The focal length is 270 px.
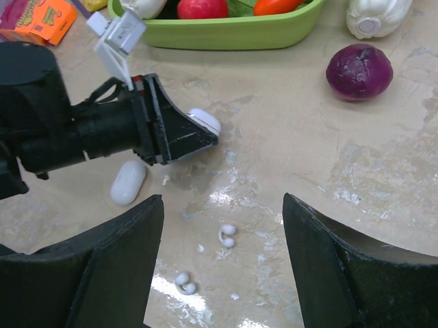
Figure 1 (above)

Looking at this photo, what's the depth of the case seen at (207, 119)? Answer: 36.6cm
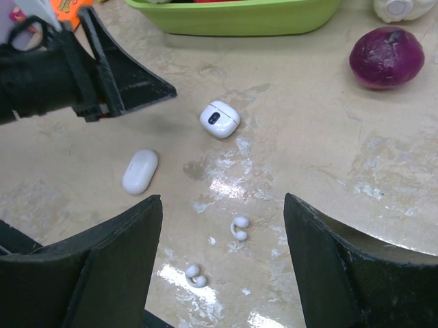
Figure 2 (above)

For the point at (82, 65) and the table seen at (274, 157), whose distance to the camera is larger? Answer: The table seen at (274, 157)
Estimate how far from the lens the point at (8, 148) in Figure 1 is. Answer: 23.4cm
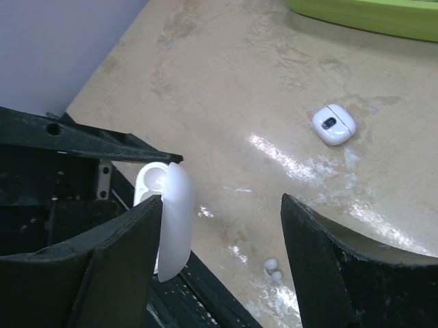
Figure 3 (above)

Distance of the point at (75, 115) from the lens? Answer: 60.5cm
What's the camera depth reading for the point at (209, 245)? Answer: 39.0cm
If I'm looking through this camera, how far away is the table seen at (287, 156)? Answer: 38.0cm
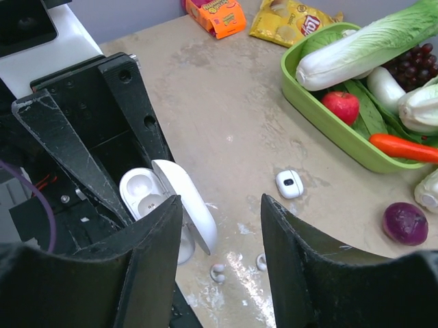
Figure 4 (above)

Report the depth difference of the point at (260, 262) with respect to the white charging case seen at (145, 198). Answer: 28.5cm
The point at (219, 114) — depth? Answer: 57.6cm
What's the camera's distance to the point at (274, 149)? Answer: 55.1cm
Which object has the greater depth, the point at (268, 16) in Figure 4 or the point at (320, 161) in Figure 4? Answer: The point at (268, 16) in Figure 4
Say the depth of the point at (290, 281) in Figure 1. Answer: 30.3cm
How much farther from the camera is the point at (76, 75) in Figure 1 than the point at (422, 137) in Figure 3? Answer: 19.6cm
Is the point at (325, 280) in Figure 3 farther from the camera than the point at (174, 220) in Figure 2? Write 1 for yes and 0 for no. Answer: 0
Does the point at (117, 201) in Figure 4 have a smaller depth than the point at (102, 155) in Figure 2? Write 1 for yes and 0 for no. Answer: 1
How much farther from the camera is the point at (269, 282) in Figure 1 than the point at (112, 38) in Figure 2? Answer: 5.1cm
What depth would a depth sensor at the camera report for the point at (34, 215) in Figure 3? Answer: 19.2cm
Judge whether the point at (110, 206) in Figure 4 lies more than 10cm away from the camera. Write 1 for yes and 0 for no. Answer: 1
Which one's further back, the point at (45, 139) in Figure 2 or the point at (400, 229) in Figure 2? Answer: The point at (45, 139) in Figure 2
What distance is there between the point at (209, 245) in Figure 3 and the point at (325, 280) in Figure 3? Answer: 31.7cm
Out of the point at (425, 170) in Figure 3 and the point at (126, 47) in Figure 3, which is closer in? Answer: The point at (425, 170) in Figure 3
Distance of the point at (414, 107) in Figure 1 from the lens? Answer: 33.7cm
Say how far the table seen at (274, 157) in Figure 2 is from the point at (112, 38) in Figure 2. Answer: 22.3cm
